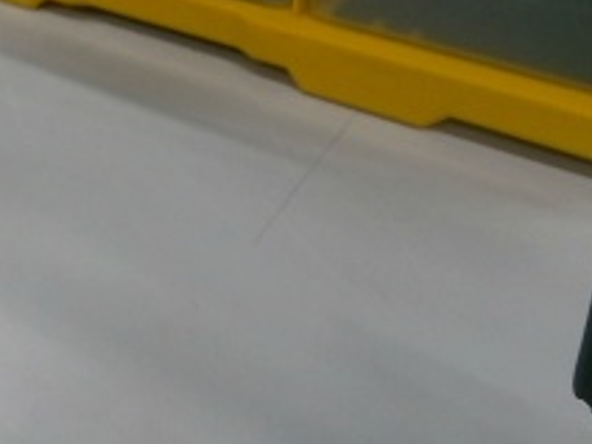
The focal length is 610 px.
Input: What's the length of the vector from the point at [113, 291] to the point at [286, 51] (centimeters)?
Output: Around 12.2 centimetres
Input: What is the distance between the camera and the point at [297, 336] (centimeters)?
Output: Around 15.7 centimetres
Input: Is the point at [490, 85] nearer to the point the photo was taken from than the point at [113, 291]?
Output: No
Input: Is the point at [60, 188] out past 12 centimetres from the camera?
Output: Yes
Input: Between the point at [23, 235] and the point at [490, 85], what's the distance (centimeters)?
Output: Around 15.9 centimetres
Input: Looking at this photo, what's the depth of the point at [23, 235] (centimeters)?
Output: Around 17.3 centimetres
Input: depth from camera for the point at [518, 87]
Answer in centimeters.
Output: Around 21.4 centimetres
